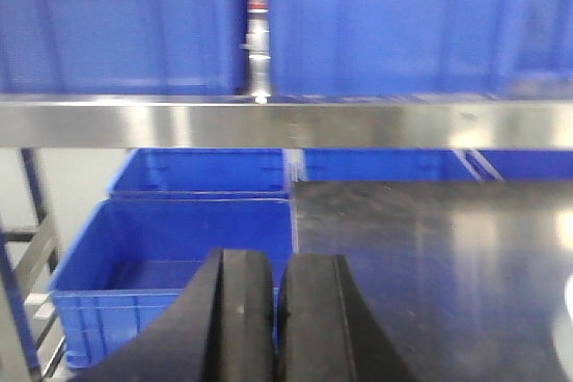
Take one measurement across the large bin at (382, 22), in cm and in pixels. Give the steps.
True span: about 31.6 cm
Edge pixels: (269, 22), (522, 22)
Span in pixels = 522 - 269 = 253 px
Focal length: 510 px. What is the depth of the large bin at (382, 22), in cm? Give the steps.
Depth = focal length * true span / span in pixels = 510 * 31.6 / 253 = 63.7 cm
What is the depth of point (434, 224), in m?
0.566
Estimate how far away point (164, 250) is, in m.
1.166
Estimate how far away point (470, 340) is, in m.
0.408
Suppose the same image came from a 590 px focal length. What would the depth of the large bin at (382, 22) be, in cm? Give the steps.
Depth = focal length * true span / span in pixels = 590 * 31.6 / 253 = 73.7 cm
